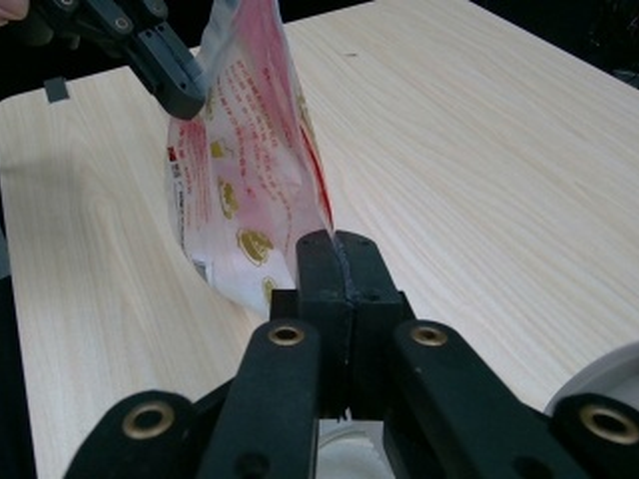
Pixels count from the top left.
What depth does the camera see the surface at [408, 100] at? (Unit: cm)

44.1

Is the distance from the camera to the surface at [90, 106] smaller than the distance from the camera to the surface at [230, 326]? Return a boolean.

False

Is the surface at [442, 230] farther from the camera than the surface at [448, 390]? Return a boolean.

True

